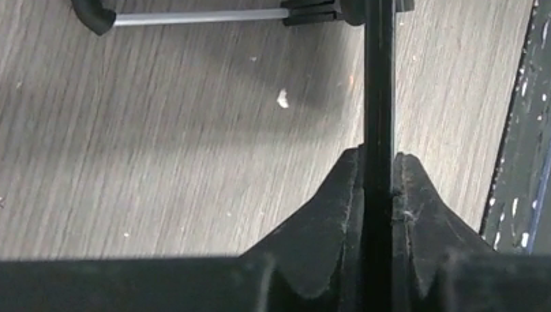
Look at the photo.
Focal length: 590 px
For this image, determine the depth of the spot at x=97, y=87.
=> The camera sees the spot at x=97, y=87 at a depth of 0.260 meters.
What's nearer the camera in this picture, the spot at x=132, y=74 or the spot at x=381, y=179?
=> Of the spot at x=132, y=74 and the spot at x=381, y=179, the lower depth value goes to the spot at x=381, y=179.
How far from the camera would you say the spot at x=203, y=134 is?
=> From the lens, the spot at x=203, y=134 is about 0.290 meters away.
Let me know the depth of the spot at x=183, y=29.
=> The estimated depth of the spot at x=183, y=29 from the camera is 0.274 meters.
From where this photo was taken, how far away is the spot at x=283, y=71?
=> Seen from the camera, the spot at x=283, y=71 lies at a depth of 0.306 meters.
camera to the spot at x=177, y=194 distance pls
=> The image puts the spot at x=177, y=194 at a depth of 0.289 meters.
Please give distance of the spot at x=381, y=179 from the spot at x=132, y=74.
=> The distance separating the spot at x=381, y=179 and the spot at x=132, y=74 is roughly 0.179 meters.
